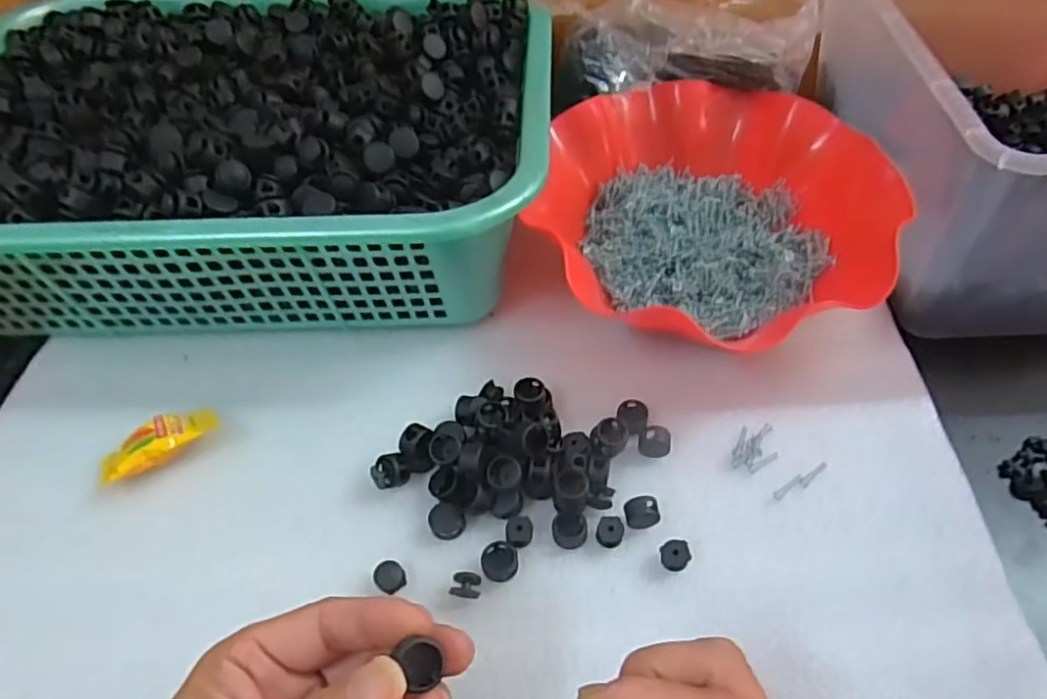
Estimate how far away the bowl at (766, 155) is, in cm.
42.1
